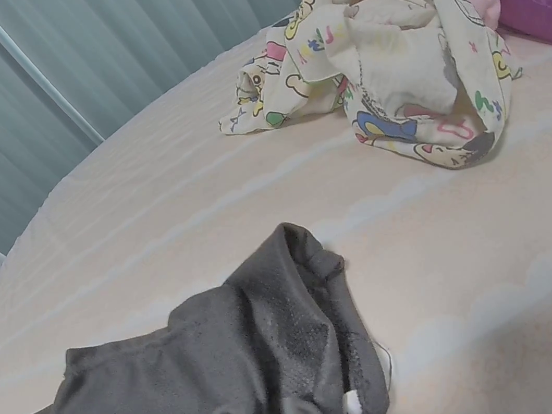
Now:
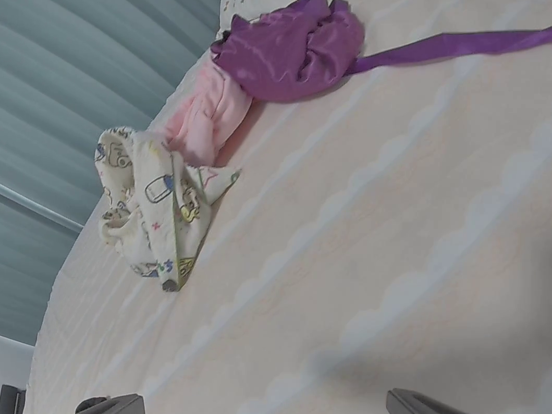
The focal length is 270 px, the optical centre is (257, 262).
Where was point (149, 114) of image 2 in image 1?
[226, 44]
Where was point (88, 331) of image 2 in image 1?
[118, 231]
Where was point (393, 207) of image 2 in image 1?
out of view
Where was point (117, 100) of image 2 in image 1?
[197, 18]
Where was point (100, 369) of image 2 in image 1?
[155, 291]
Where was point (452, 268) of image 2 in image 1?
out of view
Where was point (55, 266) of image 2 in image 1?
[58, 176]
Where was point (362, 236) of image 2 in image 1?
out of view
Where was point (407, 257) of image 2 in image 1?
out of view
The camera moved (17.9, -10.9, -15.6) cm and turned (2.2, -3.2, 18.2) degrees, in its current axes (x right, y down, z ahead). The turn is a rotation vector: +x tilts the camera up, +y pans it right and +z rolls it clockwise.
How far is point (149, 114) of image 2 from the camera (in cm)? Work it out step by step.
Match in image 1: (226, 44)
Lens distortion: too large to triangulate
Estimated depth ≈ 133.2 cm
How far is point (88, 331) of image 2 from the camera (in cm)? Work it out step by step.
Match in image 1: (118, 231)
Lens distortion: too large to triangulate
Estimated depth ≈ 47.0 cm
